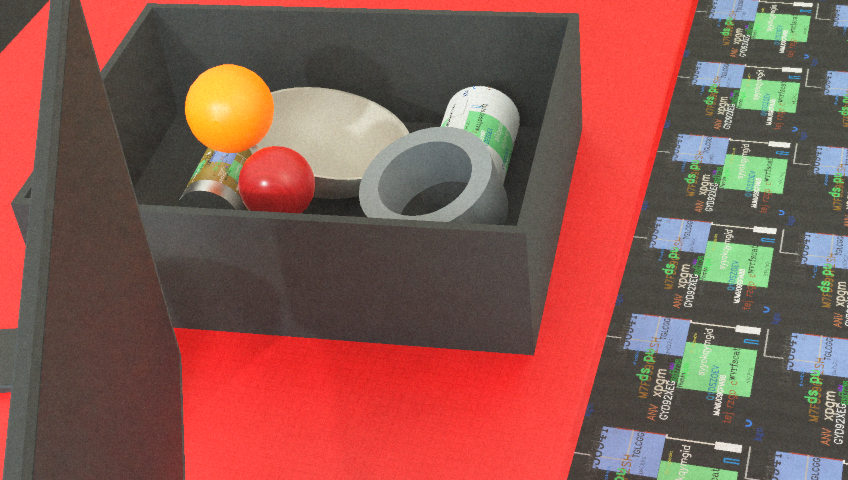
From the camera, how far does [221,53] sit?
1.326 meters

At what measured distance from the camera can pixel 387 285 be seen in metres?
1.066

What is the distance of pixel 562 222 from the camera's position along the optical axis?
3.938 feet

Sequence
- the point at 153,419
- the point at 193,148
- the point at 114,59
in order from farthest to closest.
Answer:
the point at 193,148, the point at 114,59, the point at 153,419

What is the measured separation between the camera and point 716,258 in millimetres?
2211

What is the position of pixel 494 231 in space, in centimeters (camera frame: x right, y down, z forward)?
(5.0, -0.6, 101.0)

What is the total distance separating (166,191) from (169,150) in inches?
2.53

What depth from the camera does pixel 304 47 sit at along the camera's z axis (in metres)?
1.302

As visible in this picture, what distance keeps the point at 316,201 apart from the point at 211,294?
17.5 centimetres

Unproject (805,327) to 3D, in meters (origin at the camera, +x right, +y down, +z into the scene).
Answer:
(0.556, 0.128, 2.076)

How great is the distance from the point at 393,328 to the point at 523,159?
251 mm

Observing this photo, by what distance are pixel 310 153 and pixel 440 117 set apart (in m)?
0.130

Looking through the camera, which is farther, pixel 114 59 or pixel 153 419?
pixel 114 59

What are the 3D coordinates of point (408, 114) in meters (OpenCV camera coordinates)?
(-0.014, -0.117, 1.326)

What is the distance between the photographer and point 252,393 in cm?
107.9

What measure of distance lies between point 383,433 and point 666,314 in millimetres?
1160

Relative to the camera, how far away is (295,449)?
1.030 m

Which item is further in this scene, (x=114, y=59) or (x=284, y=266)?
(x=114, y=59)

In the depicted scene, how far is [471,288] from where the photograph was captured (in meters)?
1.050

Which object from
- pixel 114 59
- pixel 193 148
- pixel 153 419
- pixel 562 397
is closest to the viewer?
pixel 153 419

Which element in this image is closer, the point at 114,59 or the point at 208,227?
the point at 208,227

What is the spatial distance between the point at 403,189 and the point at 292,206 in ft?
0.295

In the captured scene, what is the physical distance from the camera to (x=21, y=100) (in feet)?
4.700
